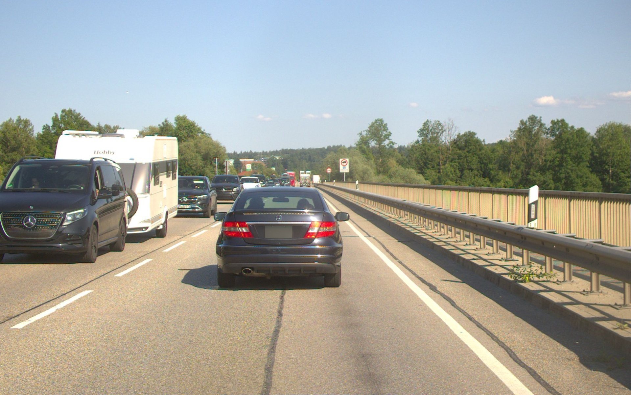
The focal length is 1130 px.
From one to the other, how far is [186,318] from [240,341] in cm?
167

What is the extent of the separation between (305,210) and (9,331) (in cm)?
458

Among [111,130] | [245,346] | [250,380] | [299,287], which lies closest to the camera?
[250,380]

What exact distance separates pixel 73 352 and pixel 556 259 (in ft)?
24.4

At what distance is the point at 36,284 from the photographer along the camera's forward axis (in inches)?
607

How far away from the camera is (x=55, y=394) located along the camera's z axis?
7.69 meters

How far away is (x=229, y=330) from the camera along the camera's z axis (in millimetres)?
11022

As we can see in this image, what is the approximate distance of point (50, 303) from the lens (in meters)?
13.1

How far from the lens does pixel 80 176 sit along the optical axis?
23687 millimetres

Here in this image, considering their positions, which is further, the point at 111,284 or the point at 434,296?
the point at 111,284

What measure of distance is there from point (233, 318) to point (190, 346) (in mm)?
1811

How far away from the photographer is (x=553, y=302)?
12.4m

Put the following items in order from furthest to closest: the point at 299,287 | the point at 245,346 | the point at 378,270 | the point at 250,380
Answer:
the point at 378,270 > the point at 299,287 > the point at 245,346 > the point at 250,380

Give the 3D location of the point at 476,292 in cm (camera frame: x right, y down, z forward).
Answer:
(205, 124, 1415)

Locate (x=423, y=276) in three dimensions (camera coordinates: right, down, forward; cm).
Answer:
(161, 121, 1638)

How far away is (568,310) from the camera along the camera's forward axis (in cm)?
1173

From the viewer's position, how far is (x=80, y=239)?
19569mm

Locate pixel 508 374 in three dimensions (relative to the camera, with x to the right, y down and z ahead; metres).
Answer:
(1.45, 1.33, 8.35)

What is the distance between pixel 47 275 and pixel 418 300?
6.39 metres

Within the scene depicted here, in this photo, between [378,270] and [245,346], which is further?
[378,270]

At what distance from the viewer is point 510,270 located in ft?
51.3

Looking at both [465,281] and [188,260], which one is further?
[188,260]

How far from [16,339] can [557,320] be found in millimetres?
5250
